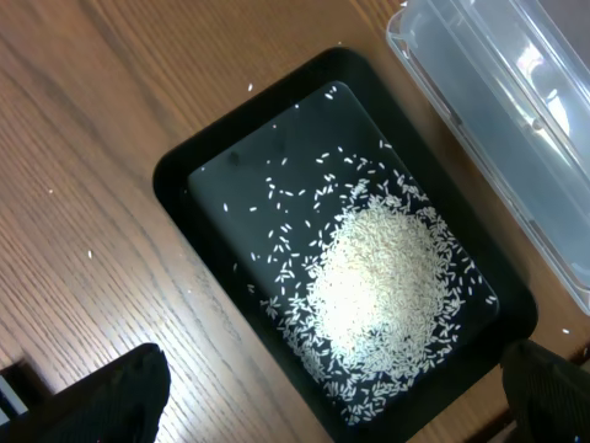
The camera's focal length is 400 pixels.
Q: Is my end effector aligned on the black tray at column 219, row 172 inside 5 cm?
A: no
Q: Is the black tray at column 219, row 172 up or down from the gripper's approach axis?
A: down
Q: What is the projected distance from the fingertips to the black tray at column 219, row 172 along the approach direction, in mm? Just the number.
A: 237
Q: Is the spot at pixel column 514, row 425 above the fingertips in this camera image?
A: no
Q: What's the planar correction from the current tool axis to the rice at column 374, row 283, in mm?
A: right by 35, down by 120
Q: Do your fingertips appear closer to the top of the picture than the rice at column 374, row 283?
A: no
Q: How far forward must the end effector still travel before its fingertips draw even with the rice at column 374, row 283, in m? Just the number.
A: 0.205
